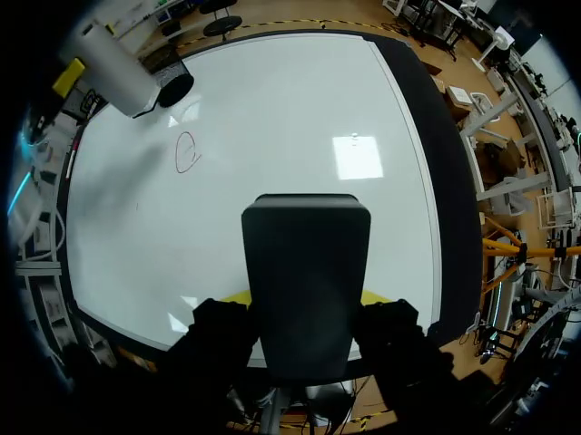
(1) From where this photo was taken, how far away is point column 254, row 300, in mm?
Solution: About 78 mm
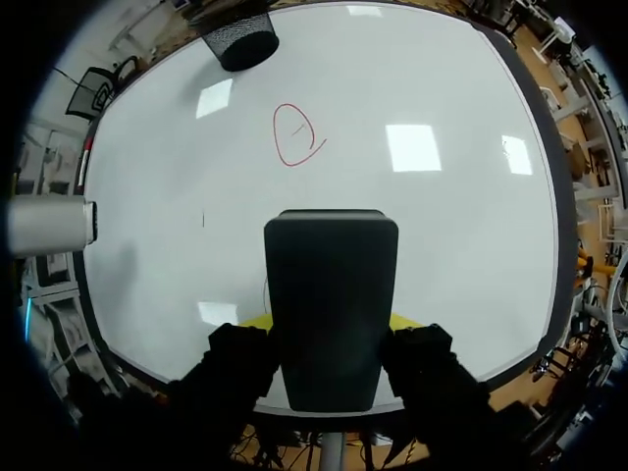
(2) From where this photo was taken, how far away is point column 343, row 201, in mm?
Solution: About 172 mm
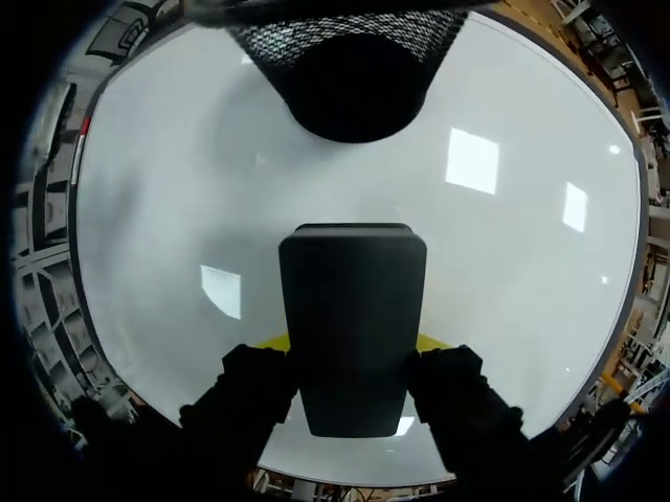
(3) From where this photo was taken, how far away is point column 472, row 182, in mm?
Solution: About 108 mm
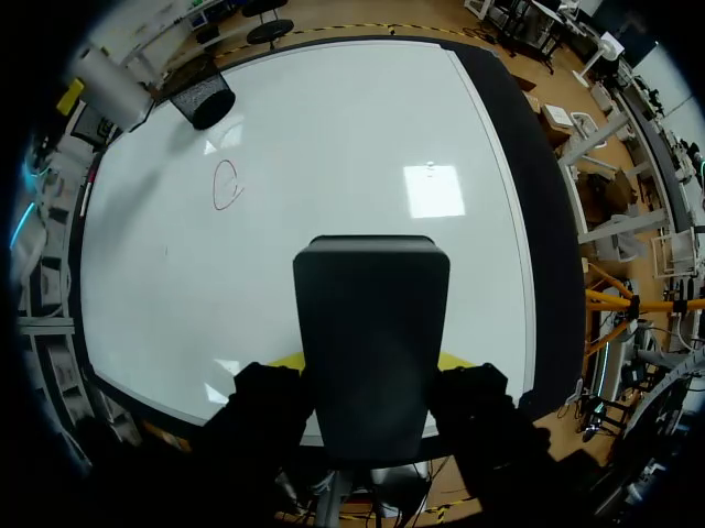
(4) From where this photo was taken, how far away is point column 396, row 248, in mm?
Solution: About 72 mm
